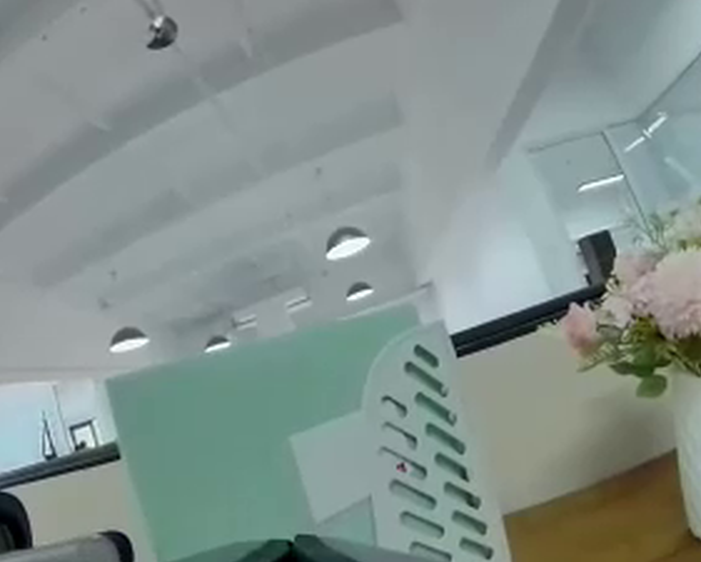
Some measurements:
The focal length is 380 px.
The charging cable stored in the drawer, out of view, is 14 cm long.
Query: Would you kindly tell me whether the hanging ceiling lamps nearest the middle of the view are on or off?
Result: They are switched on.
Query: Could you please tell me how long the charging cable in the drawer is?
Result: It is 14 cm long.
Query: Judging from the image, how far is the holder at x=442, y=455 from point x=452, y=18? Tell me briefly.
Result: Measured in 3D, the distance from the holder at x=442, y=455 to point x=452, y=18 is 2.83 m.
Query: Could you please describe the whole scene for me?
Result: This is a tilted view of a bright indoor space with a white ceiling and hanging dome-shaped lamps. In front are a pale green panel and a white piece with rows of slanted slots, with a low partition behind them. On the right, pink flowers and green leaves sit in a white vase on a wooden surface.
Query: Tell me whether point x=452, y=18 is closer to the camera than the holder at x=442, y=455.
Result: no
